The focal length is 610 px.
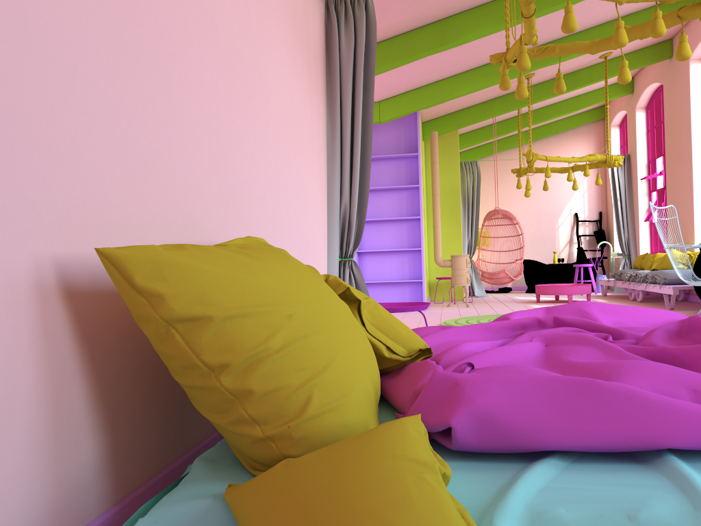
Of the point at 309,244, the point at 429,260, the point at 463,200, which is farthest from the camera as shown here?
the point at 463,200

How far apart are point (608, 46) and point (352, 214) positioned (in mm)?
2421

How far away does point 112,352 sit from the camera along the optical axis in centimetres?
156

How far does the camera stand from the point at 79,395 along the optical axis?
1.42 metres

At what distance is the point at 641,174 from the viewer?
454 inches

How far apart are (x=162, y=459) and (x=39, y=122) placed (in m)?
1.02

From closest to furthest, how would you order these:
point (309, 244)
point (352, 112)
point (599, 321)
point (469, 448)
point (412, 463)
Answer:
point (412, 463) < point (469, 448) < point (599, 321) < point (309, 244) < point (352, 112)

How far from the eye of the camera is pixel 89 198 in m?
1.48

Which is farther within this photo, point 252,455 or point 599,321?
point 599,321

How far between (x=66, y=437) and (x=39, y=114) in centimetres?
71

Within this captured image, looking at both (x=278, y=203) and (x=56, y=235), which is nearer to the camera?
(x=56, y=235)

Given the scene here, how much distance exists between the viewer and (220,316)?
4.43 feet

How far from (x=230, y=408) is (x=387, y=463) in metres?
0.43

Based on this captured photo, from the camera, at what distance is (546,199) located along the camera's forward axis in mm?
13966

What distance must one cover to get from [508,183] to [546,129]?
4.75 ft

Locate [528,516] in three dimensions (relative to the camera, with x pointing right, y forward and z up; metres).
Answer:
(0.35, 1.20, -0.48)

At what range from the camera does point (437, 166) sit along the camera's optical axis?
971cm

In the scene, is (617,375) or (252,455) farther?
(617,375)

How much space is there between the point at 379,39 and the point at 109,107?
5065 mm

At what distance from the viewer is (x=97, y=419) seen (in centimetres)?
149

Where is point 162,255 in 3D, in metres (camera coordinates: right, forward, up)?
(-0.42, 1.35, 0.03)

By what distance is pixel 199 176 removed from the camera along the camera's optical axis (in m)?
2.16

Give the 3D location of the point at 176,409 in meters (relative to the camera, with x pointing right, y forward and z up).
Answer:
(-0.55, 1.92, -0.44)
